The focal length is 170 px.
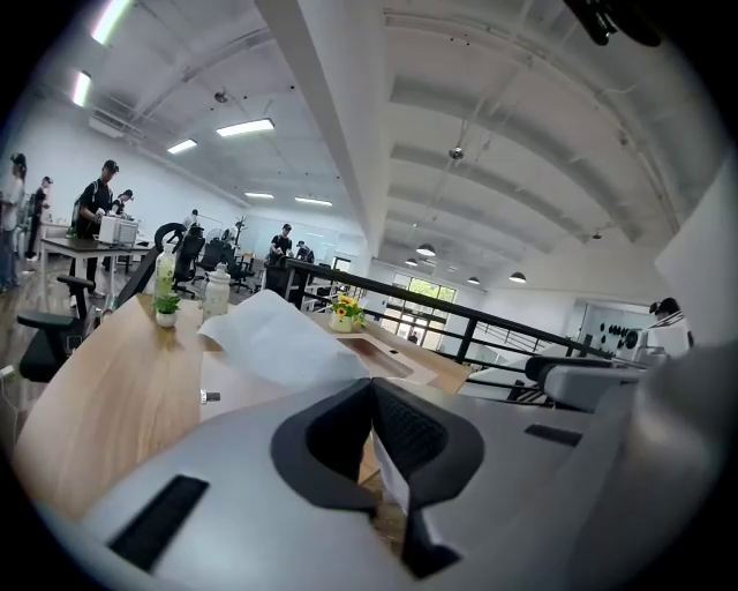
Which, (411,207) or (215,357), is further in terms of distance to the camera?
(411,207)

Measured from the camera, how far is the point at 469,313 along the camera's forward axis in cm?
123.4

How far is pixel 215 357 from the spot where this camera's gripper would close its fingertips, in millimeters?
430

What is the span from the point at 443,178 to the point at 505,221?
2.372 m

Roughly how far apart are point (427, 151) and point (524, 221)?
3293 millimetres

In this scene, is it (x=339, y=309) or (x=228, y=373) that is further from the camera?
(x=339, y=309)

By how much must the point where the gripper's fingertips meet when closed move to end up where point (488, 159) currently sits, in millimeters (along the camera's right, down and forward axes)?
(2181, -2568, 2269)

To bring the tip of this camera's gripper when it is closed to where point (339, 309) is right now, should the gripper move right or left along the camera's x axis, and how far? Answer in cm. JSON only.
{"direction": "left", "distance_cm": 13.7}

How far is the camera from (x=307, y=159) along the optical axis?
137.79 inches

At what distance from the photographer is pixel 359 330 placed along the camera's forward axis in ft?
2.799

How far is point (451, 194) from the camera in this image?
3859 mm

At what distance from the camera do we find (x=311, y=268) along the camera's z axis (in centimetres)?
130.9

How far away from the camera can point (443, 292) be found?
20.046 ft

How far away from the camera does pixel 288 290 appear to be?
1385 millimetres

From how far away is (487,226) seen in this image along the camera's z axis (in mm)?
4484

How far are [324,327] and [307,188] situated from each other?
19.006 ft

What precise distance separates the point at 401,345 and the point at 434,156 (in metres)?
3.821

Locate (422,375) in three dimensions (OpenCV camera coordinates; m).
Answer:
(0.140, 0.217, 0.433)

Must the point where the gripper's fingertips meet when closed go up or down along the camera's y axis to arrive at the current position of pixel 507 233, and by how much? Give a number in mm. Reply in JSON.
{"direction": "up", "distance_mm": 1945}

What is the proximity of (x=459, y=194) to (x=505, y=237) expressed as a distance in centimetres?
227.3

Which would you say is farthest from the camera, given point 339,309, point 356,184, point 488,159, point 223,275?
point 488,159

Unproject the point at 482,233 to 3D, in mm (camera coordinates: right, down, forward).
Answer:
(3614, -1979, 4886)

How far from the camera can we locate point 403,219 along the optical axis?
561.2cm

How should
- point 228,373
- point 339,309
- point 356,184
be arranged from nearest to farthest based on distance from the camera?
point 228,373 < point 339,309 < point 356,184

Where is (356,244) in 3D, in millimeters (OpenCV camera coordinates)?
(-469, -1767, 5887)

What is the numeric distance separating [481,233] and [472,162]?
294.3 centimetres

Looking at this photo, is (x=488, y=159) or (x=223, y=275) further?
(x=488, y=159)
